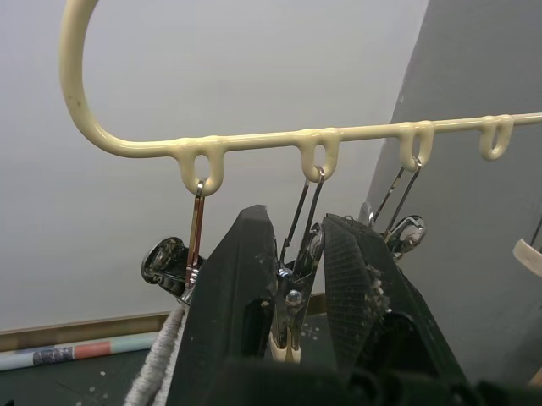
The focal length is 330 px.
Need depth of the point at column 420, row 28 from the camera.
80.2 cm.
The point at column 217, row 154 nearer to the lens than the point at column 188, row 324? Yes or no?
No.
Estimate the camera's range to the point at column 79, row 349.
86.0 cm.
